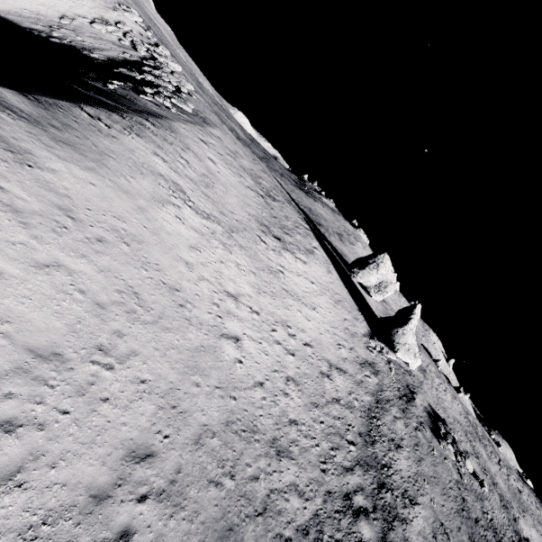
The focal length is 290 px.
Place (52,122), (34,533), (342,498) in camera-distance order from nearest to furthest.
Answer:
(34,533) → (52,122) → (342,498)

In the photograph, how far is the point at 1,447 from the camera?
6526mm

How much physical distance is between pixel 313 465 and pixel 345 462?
3195 millimetres

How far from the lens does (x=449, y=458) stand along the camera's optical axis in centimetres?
2674

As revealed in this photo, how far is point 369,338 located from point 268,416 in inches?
827

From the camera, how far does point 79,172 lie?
13.1m

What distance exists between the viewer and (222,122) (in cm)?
4504

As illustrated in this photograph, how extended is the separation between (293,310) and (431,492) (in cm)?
1699

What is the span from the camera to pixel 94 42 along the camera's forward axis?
36.5 metres

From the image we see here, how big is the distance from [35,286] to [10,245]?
1.50m

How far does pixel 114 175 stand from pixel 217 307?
29.0 feet

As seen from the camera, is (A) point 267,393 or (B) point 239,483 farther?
(A) point 267,393

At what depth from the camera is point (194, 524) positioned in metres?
9.12

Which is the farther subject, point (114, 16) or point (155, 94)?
point (114, 16)

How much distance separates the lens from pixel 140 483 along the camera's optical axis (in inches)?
336

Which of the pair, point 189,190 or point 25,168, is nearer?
point 25,168

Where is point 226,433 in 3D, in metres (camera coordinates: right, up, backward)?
(-1.90, -6.92, -12.30)

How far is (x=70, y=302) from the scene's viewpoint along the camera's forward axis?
9725mm

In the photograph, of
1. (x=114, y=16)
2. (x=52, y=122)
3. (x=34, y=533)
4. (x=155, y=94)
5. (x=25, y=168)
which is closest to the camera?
(x=34, y=533)

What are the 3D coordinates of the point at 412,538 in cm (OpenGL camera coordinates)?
(849, -1602, -1724)

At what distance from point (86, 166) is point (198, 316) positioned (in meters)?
8.93

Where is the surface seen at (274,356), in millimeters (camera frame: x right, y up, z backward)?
(201, -5435, -18457)

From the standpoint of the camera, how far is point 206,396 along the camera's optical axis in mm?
12568
